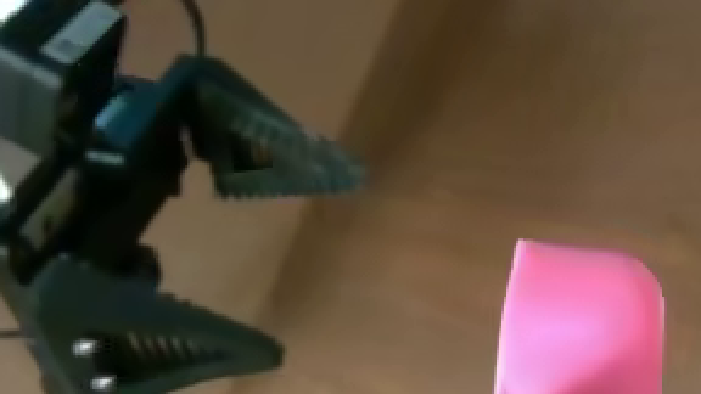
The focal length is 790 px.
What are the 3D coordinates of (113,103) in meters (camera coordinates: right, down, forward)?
(-0.089, -0.035, 0.330)

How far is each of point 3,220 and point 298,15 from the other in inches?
31.24

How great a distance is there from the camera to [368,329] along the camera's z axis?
0.76m

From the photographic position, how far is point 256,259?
1.05 m

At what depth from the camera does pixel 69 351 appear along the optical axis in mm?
280

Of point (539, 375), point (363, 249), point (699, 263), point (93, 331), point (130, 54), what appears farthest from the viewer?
point (130, 54)

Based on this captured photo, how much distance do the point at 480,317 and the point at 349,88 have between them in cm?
53.6

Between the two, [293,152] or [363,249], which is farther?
[363,249]

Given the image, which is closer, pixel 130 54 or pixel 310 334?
pixel 310 334

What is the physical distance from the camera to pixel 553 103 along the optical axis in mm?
636

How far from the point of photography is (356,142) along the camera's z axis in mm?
1007

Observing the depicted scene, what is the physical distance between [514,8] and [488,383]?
392 mm

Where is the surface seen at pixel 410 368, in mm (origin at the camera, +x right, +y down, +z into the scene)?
(51, 145, 661)

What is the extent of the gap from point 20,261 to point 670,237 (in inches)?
13.51

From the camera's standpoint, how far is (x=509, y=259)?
59.8cm

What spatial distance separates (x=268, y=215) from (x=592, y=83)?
21.56 inches

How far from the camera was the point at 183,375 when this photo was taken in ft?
0.96

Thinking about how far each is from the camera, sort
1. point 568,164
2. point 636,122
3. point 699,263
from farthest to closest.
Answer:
point 568,164 → point 636,122 → point 699,263

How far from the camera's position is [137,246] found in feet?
1.13

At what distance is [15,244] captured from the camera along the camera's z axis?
288 millimetres

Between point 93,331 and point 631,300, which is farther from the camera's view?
point 93,331

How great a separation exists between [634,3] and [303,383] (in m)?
0.50

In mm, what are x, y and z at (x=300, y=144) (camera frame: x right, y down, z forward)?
(-19, -21, 341)
